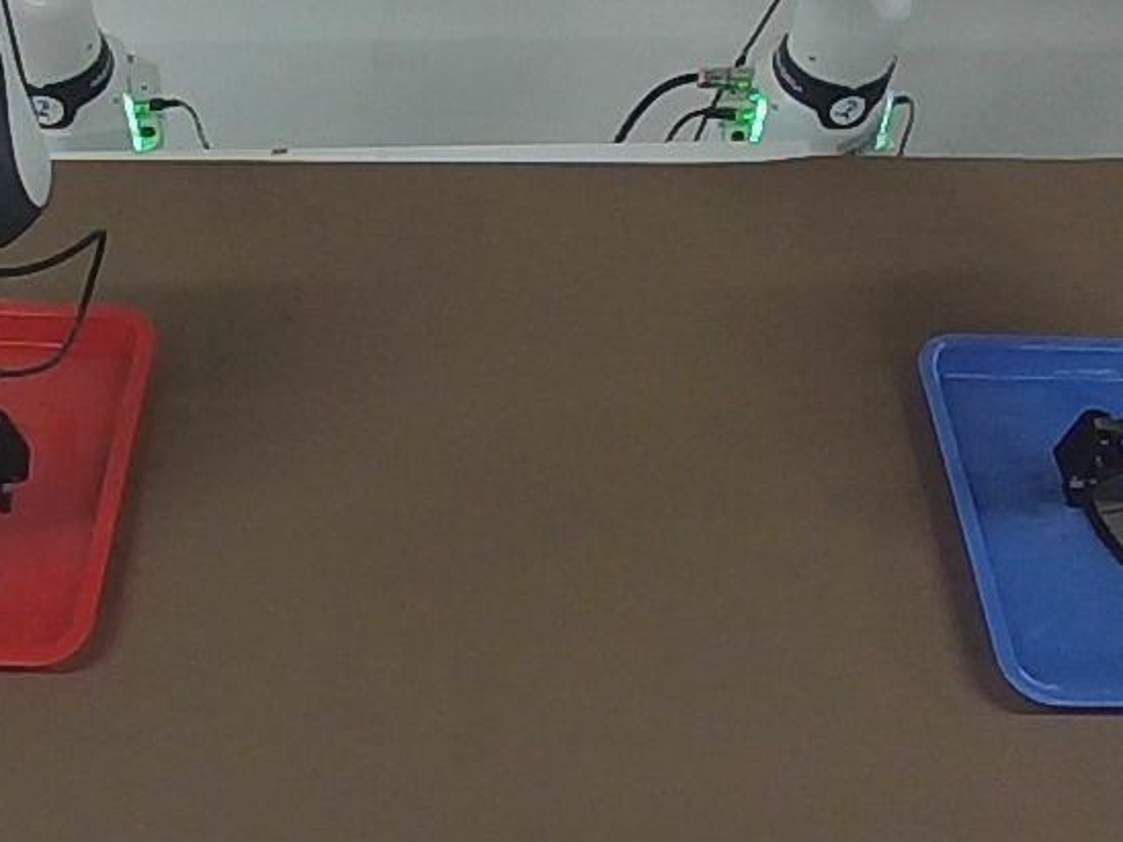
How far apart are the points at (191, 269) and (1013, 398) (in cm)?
73.8
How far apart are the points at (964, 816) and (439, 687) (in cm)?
37.8
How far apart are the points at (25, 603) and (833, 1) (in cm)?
91.2
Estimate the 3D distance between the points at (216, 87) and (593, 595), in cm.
126.0
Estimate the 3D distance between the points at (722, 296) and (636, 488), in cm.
22.9
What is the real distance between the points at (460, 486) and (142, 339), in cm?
30.7
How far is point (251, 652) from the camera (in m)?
0.940
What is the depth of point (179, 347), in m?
1.105
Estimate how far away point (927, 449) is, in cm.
104.1
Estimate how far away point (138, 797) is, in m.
0.874
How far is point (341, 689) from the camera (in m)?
0.922
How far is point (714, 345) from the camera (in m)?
1.118
